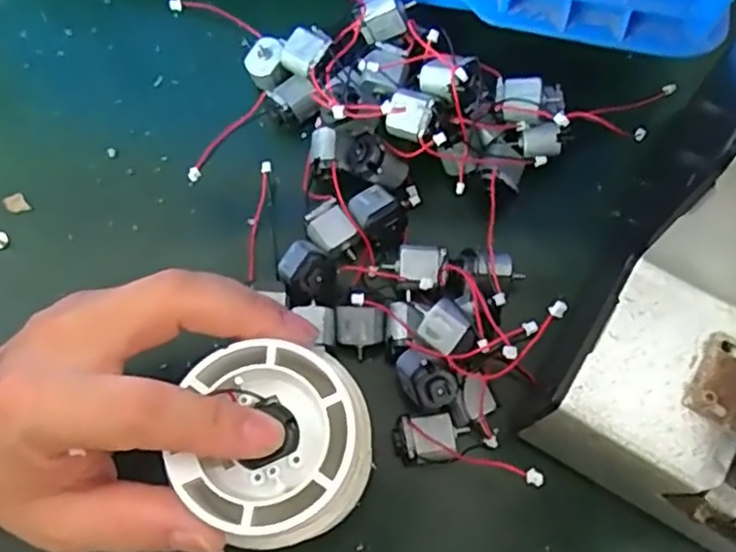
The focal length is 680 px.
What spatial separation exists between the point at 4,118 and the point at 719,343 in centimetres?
31.9

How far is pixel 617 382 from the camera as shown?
0.199m

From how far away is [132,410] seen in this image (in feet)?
0.565

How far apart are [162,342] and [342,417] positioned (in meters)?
0.057

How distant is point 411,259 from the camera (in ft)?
0.924

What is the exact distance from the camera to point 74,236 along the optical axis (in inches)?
11.90

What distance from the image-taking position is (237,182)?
1.035 feet

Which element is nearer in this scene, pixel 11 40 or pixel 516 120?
pixel 516 120

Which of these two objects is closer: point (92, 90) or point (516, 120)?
point (516, 120)

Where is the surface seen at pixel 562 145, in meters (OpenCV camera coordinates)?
(0.084, -0.057, 0.293)

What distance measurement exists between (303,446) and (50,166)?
0.658ft

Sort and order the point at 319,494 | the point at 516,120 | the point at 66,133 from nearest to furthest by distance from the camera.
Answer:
the point at 319,494
the point at 516,120
the point at 66,133

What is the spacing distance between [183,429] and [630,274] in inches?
5.50

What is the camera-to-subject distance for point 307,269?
0.894 ft

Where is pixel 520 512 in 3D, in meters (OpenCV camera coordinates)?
(0.067, 0.104, 0.296)

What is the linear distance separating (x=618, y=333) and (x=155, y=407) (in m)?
0.134

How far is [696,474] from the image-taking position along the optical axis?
19.0 centimetres

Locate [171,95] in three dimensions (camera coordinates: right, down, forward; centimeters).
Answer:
(-9.5, -8.7, 32.8)

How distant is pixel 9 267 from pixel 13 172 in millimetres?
45

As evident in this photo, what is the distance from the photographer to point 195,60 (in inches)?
13.08

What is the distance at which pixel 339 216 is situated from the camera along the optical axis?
0.946 feet

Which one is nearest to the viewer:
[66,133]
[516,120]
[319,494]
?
[319,494]
